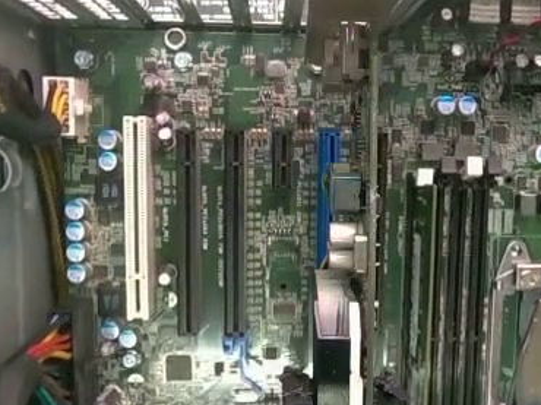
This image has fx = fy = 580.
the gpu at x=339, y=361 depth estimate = 128 millimetres.
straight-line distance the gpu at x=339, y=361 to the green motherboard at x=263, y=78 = 155 millimetres.
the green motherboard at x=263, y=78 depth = 253 millimetres.
